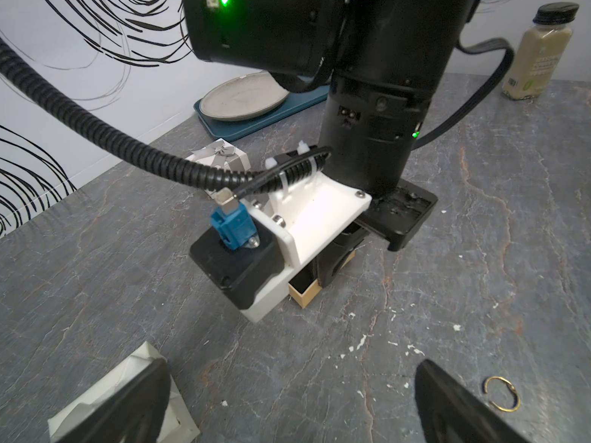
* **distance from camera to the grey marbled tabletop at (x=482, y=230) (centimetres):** 26.6
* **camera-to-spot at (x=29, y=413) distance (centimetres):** 22.0
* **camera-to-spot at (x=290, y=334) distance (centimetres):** 22.9
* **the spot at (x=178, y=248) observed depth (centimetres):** 31.9
